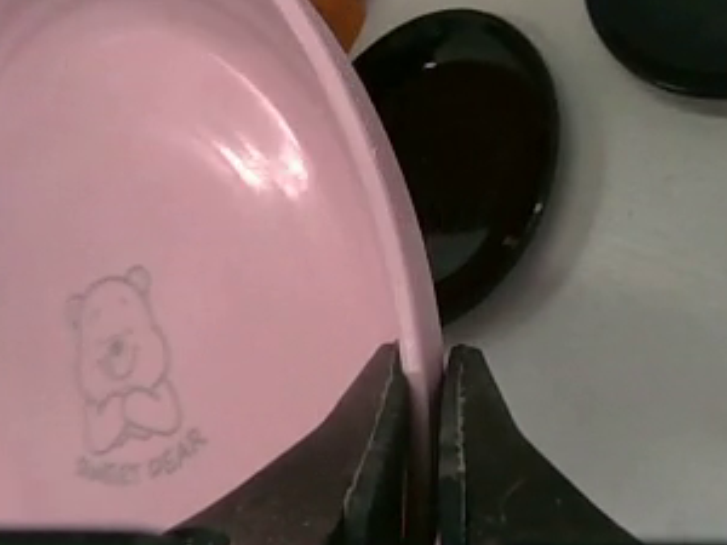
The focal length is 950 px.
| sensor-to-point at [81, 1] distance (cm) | 21 |
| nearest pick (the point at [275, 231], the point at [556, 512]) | point at [556, 512] |
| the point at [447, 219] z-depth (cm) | 41 |
